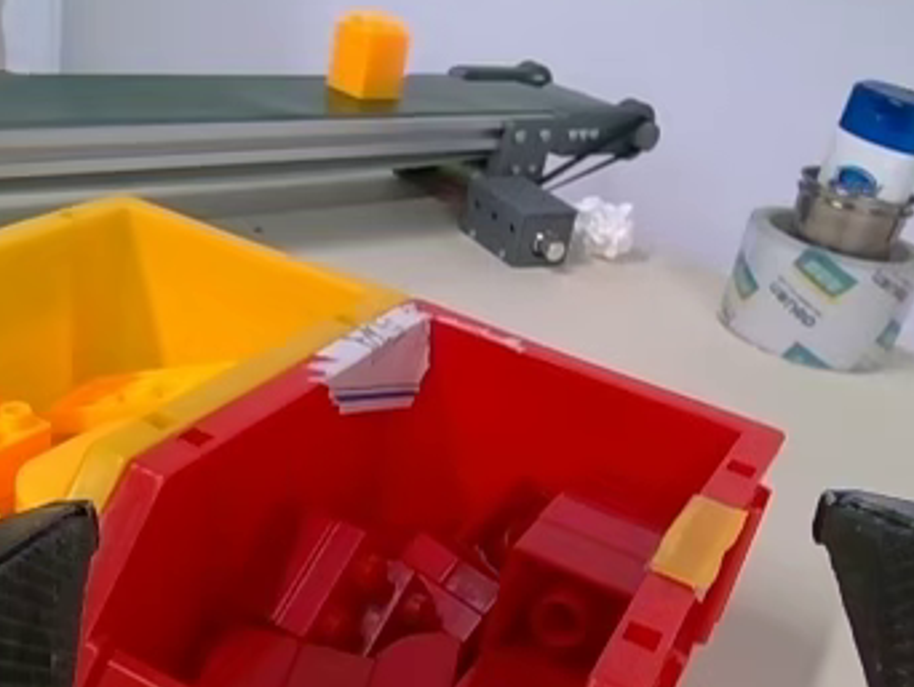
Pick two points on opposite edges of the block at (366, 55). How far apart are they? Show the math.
True size: about 4.1 cm
Opposite edges: (335, 50), (404, 62)
Size in the image = sqrt((404 - 335)^2 + (62 - 50)^2) = 70 px
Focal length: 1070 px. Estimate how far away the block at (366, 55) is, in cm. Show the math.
Distance from the camera = focal length * true size / size in the image = 1070 * 4.1 / 70 = 62.7 cm
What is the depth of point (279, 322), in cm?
35.1
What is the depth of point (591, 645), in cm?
24.3
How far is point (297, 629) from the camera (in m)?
0.246
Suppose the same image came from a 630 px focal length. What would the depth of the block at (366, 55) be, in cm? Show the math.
Distance from the camera = focal length * true size / size in the image = 630 * 4.1 / 70 = 36.9 cm
